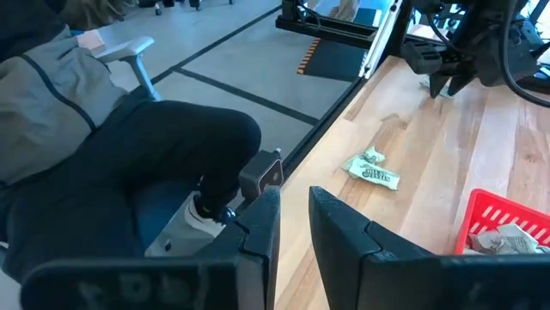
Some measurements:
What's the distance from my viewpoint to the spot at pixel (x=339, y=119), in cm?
43.4
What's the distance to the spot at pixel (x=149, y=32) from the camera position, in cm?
274.2
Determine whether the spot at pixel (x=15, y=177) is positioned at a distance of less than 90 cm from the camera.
Yes
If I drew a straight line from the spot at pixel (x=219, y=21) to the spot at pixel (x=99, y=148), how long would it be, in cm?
262.8
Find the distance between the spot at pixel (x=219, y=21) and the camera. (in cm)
285.1
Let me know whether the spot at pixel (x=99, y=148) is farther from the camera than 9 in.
Yes
